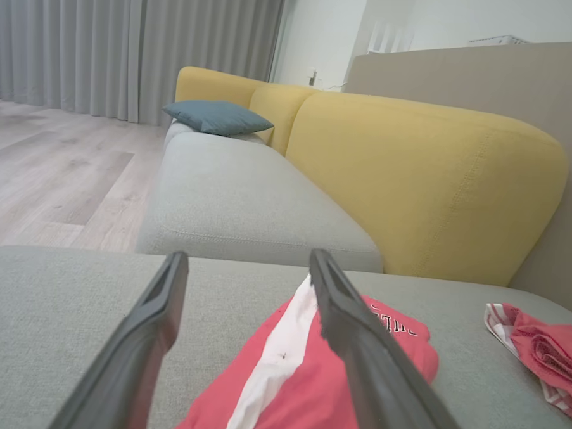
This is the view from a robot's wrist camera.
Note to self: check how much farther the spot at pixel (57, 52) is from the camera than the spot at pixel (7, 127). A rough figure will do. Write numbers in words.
eighty-five centimetres
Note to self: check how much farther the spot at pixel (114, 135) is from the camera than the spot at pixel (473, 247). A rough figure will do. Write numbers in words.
one hundred eighty-seven centimetres
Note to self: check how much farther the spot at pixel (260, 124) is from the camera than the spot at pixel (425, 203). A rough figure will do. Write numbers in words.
one hundred seven centimetres
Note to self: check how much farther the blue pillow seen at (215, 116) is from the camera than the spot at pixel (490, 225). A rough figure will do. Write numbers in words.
ninety-three centimetres
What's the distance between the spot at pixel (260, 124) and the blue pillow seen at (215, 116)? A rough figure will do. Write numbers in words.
twenty-eight centimetres
